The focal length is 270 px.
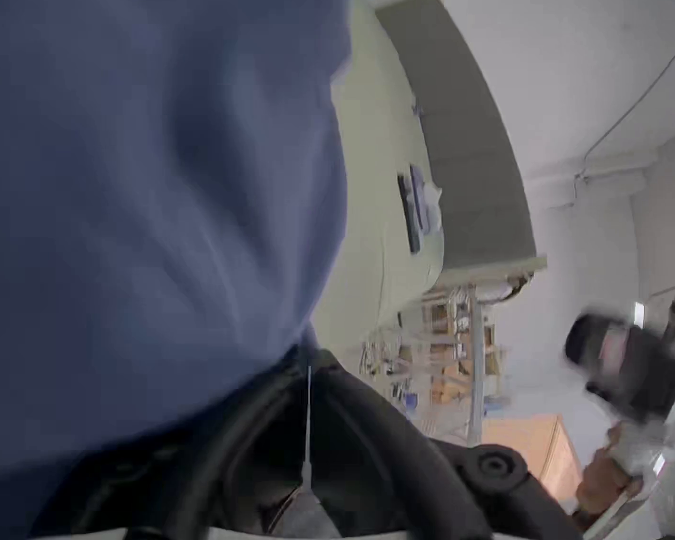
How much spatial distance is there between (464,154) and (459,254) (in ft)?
0.964

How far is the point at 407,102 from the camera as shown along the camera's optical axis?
63.5cm

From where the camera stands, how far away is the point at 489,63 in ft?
3.909

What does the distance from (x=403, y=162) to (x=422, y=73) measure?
0.497 m

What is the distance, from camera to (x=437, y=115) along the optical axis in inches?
27.77

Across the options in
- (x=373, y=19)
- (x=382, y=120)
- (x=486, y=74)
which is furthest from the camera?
(x=486, y=74)

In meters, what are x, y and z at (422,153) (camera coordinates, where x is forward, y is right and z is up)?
(0.676, 0.241, 0.315)

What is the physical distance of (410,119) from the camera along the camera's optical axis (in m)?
0.623

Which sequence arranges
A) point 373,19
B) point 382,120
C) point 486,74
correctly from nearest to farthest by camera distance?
point 382,120
point 373,19
point 486,74

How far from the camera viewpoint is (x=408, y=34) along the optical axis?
0.711 m

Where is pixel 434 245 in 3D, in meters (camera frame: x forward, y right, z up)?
(0.659, 0.246, 0.059)

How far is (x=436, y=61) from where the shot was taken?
2.263 feet

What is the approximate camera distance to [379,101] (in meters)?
0.408

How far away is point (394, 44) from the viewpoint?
28.84 inches

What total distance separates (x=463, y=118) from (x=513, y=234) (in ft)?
1.241

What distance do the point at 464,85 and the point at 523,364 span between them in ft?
13.989

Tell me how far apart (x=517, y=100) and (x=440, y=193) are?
1773 mm

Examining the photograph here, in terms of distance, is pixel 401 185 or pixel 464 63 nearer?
pixel 401 185

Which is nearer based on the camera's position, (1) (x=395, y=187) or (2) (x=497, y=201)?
(1) (x=395, y=187)

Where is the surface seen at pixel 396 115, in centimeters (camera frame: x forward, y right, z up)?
(51.1, 13.5, 32.8)

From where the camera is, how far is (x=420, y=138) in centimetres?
68.1

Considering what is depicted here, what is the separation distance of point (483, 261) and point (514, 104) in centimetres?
187.7

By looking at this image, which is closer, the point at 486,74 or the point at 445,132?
the point at 445,132
